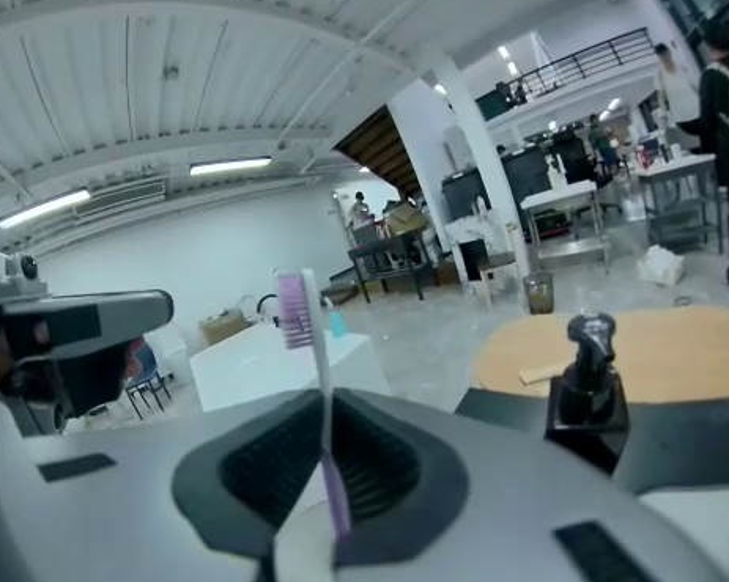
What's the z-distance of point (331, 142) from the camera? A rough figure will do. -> Maybe 338 centimeters.
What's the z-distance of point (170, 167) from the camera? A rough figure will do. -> Maybe 235 centimeters.
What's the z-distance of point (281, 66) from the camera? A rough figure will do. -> Maybe 167 centimeters.
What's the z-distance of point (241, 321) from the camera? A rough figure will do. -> Maybe 313 centimeters.
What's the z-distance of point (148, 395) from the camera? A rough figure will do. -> Maybe 241 centimeters.
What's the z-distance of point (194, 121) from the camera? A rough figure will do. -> Maybe 183 centimeters.
